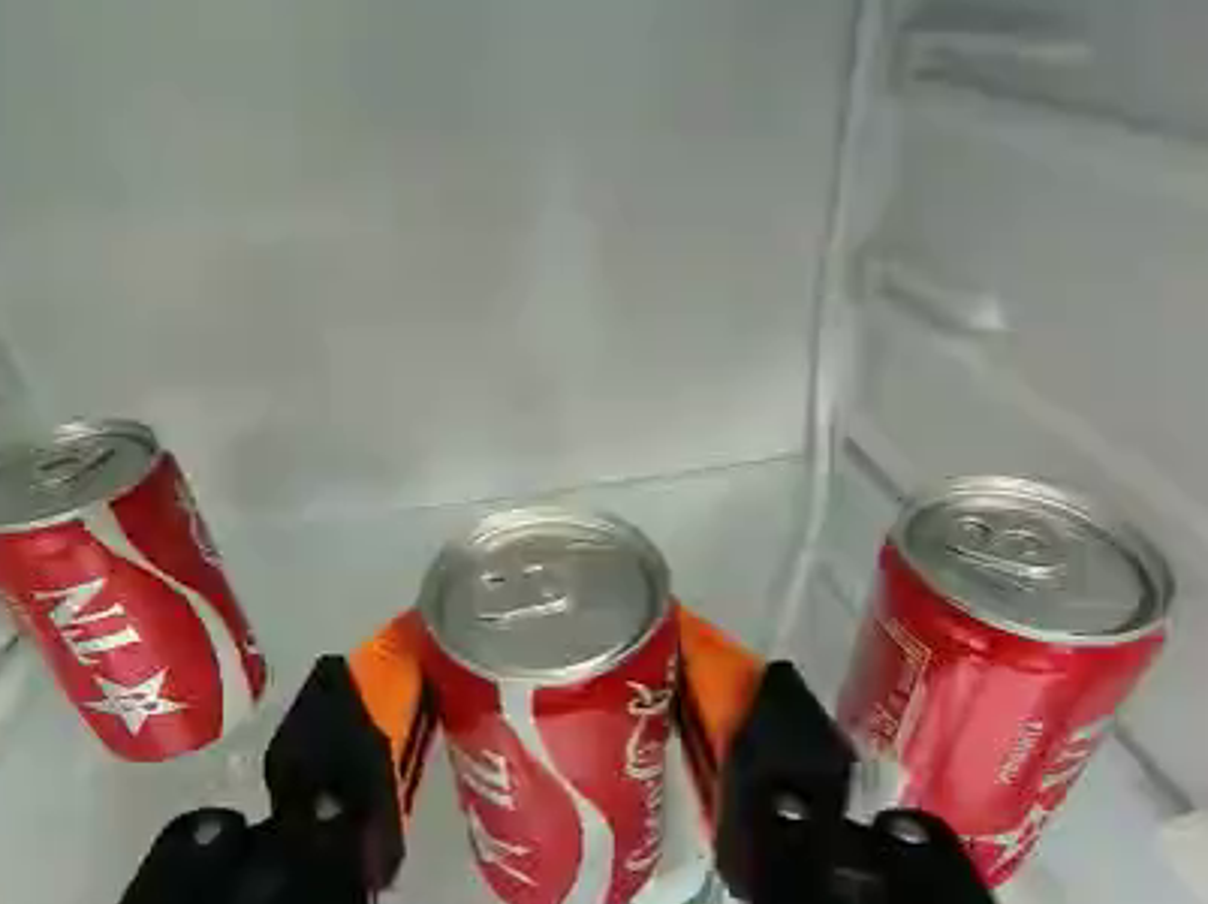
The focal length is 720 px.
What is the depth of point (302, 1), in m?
0.261
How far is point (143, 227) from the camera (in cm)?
29.0
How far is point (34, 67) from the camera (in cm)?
25.7
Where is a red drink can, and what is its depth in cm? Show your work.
Location: (546, 607)
Edge pixels: (438, 714), (670, 714)
Span in the image = 670 - 438 = 232 px
Actual span ~ 5.0 cm
Distance from the camera = focal length * actual span / span in the image = 720 * 5.0 / 232 = 15.5 cm
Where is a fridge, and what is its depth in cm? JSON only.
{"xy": [721, 149], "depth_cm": 30.9}
